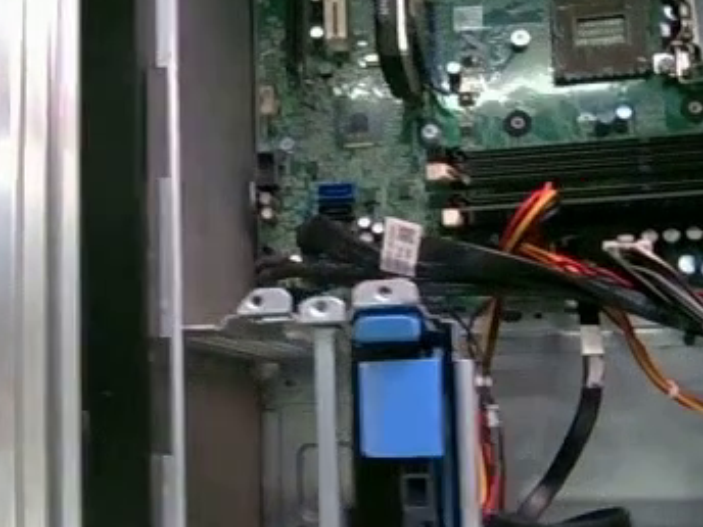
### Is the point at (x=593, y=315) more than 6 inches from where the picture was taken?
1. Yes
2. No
1

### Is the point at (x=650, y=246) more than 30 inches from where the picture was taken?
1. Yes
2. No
2

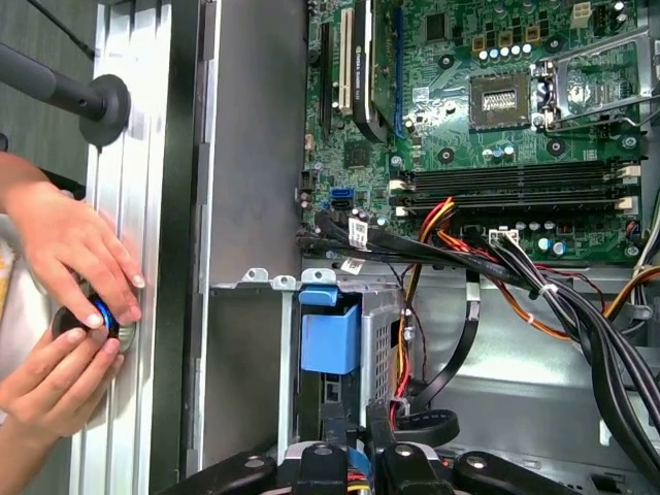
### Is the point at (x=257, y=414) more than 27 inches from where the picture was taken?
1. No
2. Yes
1

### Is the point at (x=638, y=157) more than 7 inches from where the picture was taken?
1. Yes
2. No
1

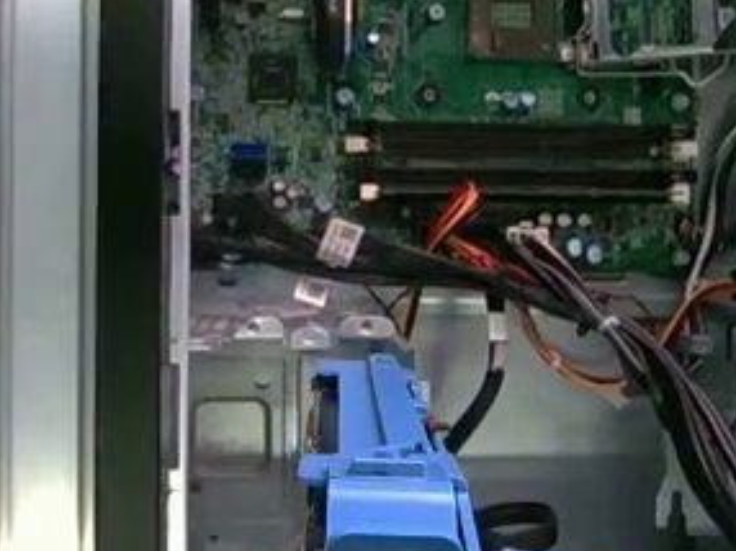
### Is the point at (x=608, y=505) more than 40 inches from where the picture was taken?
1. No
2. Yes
1

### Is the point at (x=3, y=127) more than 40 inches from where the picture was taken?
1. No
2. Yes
1

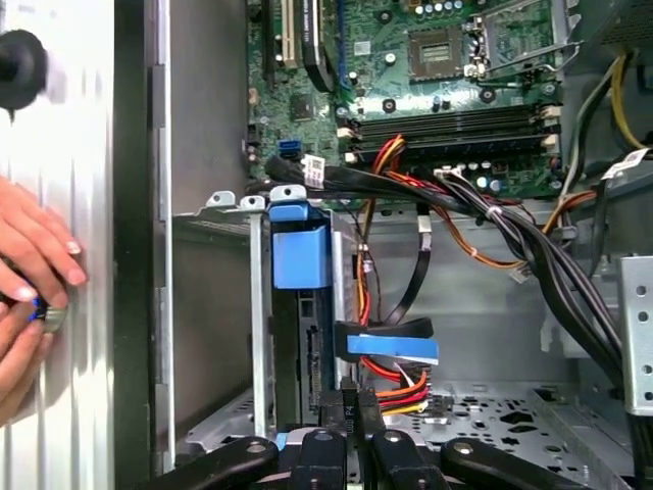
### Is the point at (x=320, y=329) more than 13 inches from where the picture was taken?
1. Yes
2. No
2

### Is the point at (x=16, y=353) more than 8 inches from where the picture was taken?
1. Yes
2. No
1

